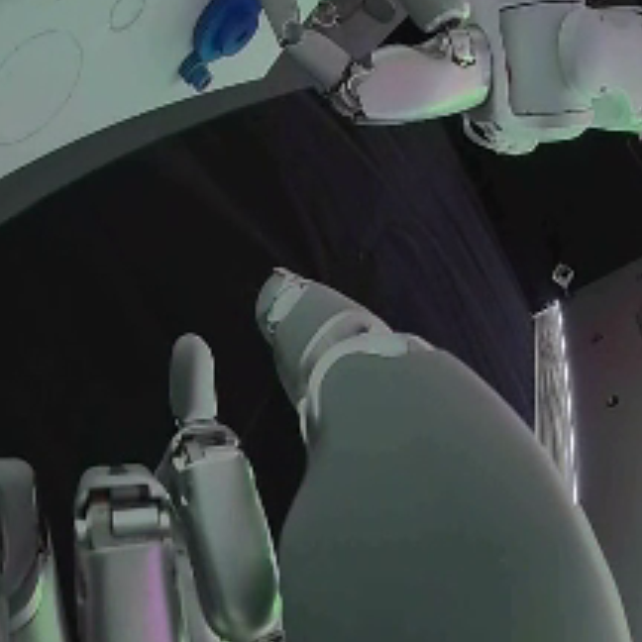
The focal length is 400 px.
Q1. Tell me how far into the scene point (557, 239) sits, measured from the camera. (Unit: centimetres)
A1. 295 cm.

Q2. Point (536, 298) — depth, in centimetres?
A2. 317 cm.

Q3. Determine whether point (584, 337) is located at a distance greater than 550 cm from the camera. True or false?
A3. False.

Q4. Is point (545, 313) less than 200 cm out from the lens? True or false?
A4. False.

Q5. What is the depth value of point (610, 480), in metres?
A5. 1.83 m.

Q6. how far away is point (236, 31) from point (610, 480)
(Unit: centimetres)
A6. 244 cm.

